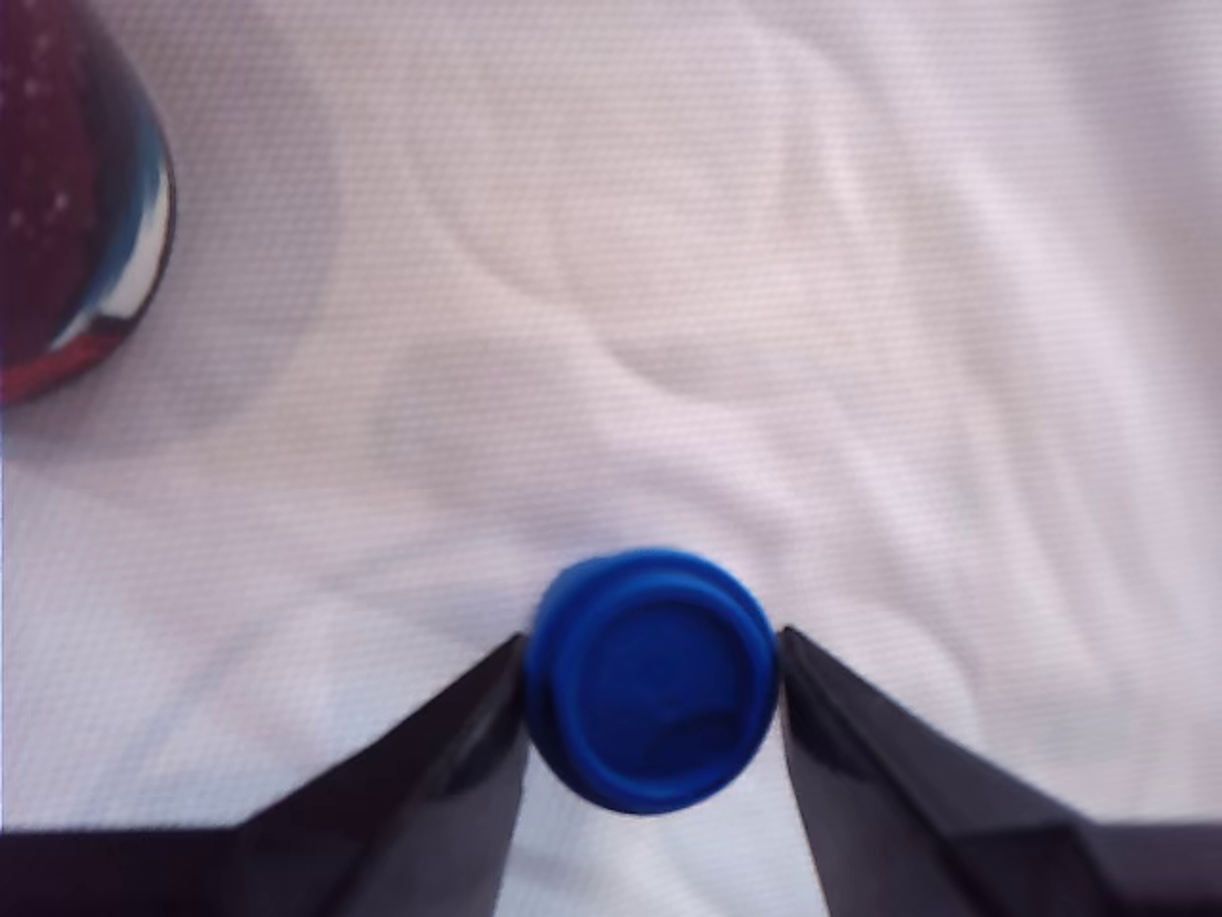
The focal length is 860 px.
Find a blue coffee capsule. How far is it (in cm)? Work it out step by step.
Position in the image: (650, 679)
Edge pixels: (650, 549), (650, 814)
Apparent size = 814 − 549 = 265 px
Real size ≈ 3.3 cm
Depth = focal length × real size / apparent size = 860 × 3.3 / 265 = 10.7 cm
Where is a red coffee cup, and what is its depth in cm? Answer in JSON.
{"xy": [73, 190], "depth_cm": 9.9}
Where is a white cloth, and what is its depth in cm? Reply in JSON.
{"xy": [802, 285], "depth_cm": 17.7}
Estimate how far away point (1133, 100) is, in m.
0.186
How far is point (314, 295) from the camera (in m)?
0.157
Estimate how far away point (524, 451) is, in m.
0.168
